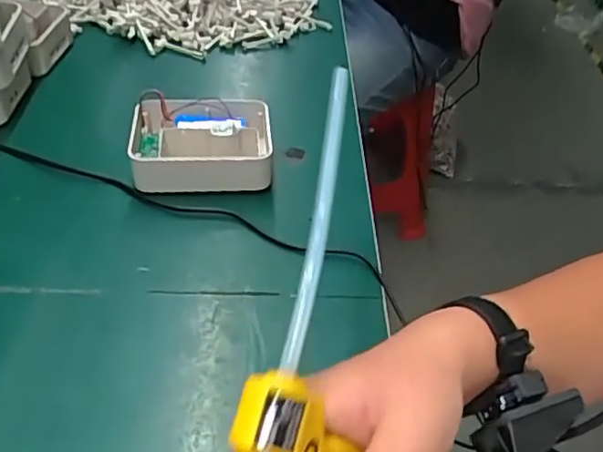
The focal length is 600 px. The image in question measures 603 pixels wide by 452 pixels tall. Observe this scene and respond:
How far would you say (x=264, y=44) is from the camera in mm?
772

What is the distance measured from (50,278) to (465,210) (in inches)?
57.99

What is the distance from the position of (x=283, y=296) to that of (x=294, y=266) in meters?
0.031

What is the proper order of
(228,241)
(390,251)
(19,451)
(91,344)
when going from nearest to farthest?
(19,451)
(91,344)
(228,241)
(390,251)

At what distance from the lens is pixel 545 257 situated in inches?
72.03

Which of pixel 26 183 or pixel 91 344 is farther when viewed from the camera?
pixel 26 183

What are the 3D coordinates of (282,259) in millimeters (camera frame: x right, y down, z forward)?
(-16, 28, 508)

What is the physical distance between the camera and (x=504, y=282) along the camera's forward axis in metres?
1.877

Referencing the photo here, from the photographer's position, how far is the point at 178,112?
23.23 inches

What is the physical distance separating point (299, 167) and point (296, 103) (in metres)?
0.126

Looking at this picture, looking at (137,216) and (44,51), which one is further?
(44,51)

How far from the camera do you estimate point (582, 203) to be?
179.4cm

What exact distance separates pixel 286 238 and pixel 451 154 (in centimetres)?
134.6

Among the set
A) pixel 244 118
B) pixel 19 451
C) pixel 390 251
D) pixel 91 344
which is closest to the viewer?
pixel 19 451

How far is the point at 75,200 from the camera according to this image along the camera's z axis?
1.797 feet

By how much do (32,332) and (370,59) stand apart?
82.5 cm

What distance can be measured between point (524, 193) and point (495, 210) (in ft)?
0.324

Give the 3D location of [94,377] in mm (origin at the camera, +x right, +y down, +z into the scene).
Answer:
(-144, 106, 425)

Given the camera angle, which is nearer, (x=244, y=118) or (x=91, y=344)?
(x=91, y=344)

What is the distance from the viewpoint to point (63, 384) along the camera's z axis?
1.384 ft

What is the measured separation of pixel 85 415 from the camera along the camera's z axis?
1.331ft

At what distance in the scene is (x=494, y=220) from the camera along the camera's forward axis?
1.803 metres

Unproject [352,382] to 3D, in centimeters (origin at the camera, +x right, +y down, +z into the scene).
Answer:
(2.5, 7.7, 29.1)
